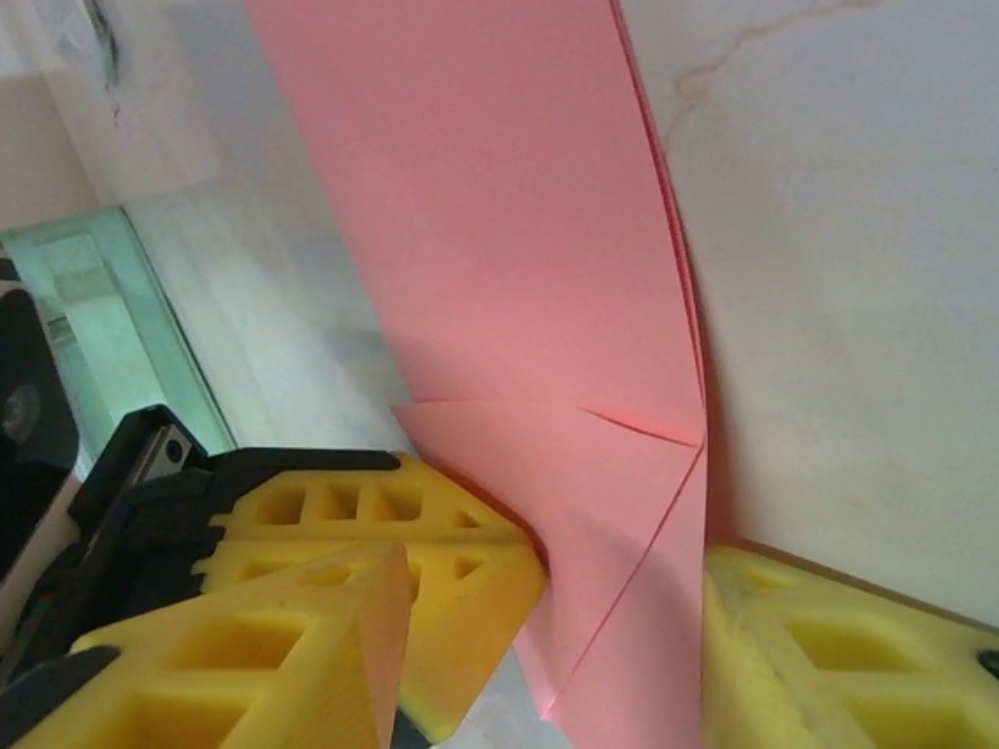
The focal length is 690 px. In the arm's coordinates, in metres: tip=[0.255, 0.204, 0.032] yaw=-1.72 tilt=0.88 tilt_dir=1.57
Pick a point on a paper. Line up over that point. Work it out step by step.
Paper: pixel (445, 48)
Spot straight below the gripper: (656, 499)
Offset right in the image ~ -0.050 m
Offset up in the image ~ 0.058 m
Image right, in the arm's axes = (cos(yaw), sin(yaw)) = (cos(-1.72), sin(-1.72)) = (-0.149, -0.989)
Image up, in the arm's axes = (-sin(yaw), cos(yaw)) = (0.989, -0.149)
Move = offset right * image right + offset up * image up = -0.050 * (-0.149, -0.989) + 0.058 * (0.989, -0.149) = (0.065, 0.041) m
Goal = tip + move = (0.255, 0.204) + (0.065, 0.041) = (0.320, 0.245) m
Distance to move = sqrt(0.065**2 + 0.041**2) = 0.077 m
Lined up before the move (within 0.02 m)? 0.077 >= 0.02, so no
